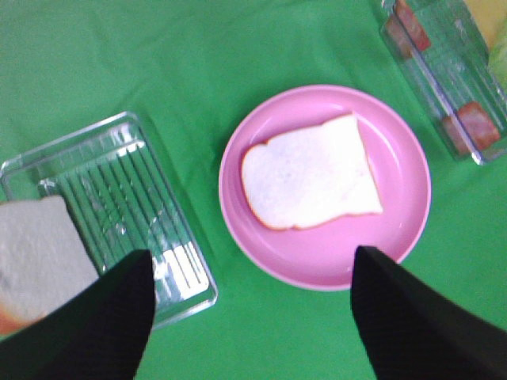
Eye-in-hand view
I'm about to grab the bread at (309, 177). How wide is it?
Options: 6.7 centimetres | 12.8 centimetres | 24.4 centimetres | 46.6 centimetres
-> 12.8 centimetres
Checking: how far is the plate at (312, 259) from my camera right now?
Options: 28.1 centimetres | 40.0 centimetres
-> 40.0 centimetres
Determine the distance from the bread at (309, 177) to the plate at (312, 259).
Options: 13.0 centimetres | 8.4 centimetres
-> 8.4 centimetres
